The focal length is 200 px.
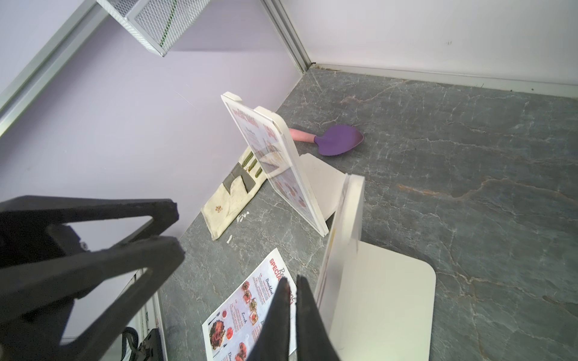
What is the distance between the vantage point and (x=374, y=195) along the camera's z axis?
12.89 inches

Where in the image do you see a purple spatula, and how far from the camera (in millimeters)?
[339,141], 404 millimeters

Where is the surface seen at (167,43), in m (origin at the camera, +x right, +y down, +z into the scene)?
(-0.199, -0.200, 0.328)

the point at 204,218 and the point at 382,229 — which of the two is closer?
the point at 382,229

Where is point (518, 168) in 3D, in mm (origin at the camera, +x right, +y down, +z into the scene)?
(280, -8, 248)

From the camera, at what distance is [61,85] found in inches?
14.68

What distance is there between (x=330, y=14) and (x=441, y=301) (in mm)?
515

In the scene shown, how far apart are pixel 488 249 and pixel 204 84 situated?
1.957 feet

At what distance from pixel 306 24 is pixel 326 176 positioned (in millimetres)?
382

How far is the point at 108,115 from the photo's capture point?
16.72 inches

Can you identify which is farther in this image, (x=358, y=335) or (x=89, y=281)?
(x=358, y=335)

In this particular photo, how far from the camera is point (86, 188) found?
17.50 inches

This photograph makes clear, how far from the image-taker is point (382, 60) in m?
0.429

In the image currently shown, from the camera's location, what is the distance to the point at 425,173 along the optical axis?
0.987ft

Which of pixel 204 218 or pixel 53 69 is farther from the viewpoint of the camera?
pixel 204 218

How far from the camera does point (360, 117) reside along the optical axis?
0.417m

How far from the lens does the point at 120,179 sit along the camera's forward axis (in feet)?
1.556

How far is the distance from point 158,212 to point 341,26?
1.611 feet
